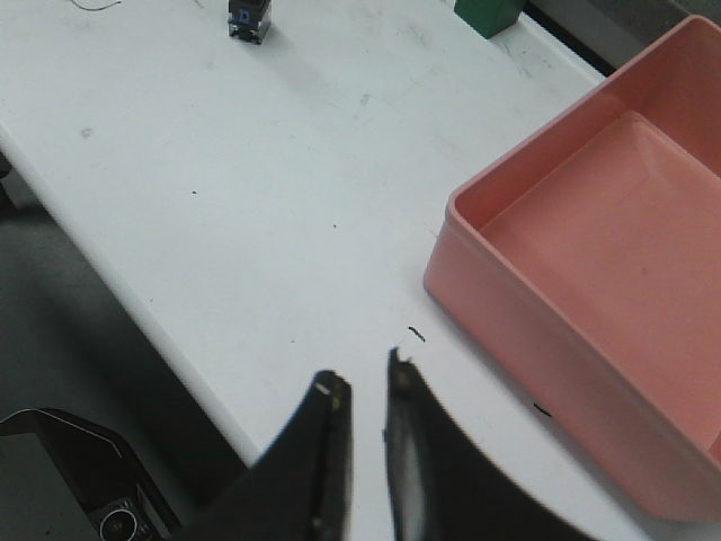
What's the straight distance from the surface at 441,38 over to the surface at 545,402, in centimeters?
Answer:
35.2
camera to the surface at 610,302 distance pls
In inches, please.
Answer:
16.5
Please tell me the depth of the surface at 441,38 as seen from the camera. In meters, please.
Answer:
0.536
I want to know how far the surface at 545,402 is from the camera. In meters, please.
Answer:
0.365
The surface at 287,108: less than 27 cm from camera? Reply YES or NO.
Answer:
NO
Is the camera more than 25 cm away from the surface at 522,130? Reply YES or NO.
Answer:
YES
